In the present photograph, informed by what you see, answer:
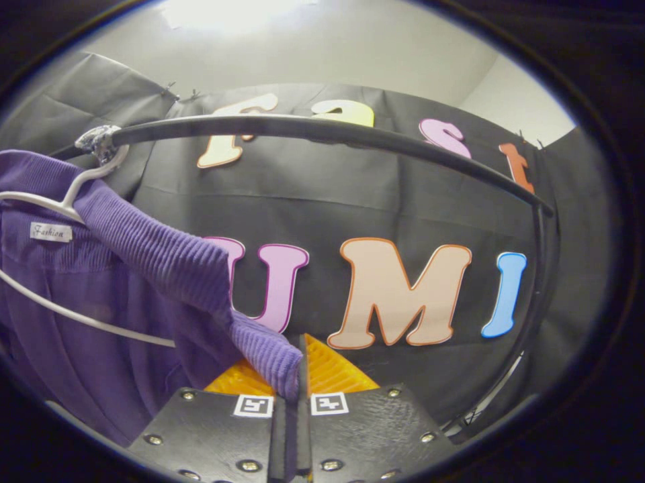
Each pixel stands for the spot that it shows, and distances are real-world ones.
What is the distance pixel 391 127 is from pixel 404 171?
0.629ft

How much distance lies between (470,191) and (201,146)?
0.891 metres

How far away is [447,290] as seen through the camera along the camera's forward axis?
47.2cm

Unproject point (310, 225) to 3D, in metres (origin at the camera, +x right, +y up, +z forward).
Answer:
(-0.028, 0.042, 0.500)

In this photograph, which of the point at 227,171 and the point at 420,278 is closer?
the point at 420,278

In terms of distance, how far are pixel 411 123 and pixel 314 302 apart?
28.00 inches

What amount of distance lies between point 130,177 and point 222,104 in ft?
1.644

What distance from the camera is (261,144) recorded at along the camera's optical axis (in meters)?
0.573

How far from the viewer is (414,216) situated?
0.508 metres

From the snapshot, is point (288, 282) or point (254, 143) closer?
point (288, 282)

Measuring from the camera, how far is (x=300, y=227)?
50.1cm

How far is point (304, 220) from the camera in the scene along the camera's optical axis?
0.504 metres

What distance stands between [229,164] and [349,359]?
0.691m

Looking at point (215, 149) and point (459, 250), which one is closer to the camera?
point (459, 250)

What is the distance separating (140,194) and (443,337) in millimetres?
1059

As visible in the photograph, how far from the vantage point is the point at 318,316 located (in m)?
0.468

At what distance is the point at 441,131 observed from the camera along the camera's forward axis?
22.68 inches

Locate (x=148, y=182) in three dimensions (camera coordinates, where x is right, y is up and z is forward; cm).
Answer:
(-58.2, 23.9, 52.8)

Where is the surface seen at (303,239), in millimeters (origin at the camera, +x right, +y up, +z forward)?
(-44, 6, 497)

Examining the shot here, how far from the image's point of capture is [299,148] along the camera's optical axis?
56.2 cm

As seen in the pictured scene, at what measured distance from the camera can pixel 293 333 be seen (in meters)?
0.465
